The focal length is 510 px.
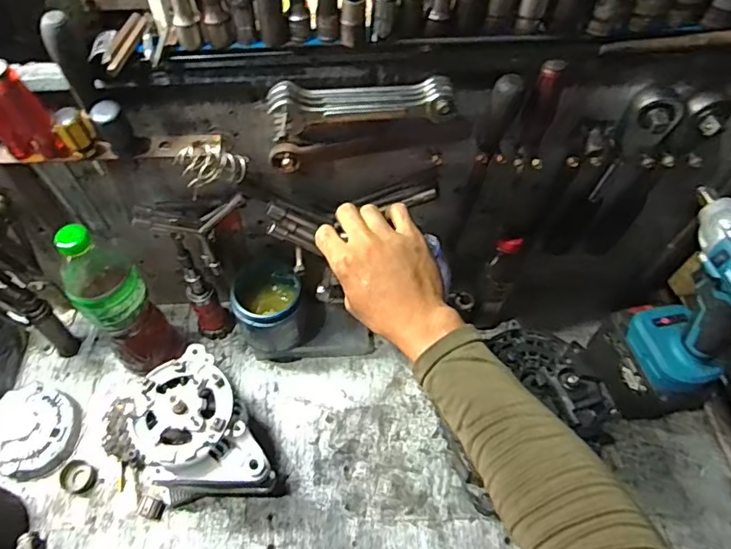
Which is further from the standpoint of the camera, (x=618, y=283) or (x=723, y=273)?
(x=618, y=283)

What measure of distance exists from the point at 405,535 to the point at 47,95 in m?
0.585

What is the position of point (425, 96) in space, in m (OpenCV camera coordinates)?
(0.049, -0.150, 0.433)

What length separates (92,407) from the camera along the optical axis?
66.8 centimetres

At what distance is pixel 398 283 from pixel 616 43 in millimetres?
265

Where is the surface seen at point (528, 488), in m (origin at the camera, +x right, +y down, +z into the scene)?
(0.106, 0.141, 0.354)

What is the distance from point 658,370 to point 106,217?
0.651m

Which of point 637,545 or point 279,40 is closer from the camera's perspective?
point 637,545

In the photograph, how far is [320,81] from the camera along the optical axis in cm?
44.1

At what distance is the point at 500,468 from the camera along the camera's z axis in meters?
0.372

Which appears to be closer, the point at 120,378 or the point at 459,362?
the point at 459,362

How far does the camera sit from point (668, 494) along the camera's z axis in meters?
0.646

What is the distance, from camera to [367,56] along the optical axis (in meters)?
0.430

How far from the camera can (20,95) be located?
0.373 meters

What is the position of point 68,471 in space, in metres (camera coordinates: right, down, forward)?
(-0.367, 0.242, 0.604)

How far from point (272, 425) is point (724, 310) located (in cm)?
51.1

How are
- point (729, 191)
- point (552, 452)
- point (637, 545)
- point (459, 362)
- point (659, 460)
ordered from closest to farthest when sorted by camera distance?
point (637, 545) < point (552, 452) < point (459, 362) < point (729, 191) < point (659, 460)

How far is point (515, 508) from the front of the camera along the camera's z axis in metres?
0.361

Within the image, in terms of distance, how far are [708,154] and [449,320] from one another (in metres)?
0.361

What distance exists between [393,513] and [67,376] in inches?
18.67

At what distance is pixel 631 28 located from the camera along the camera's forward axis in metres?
0.429

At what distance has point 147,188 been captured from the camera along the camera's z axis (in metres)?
0.537

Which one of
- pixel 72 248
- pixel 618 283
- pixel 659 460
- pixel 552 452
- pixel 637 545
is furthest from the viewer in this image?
pixel 618 283
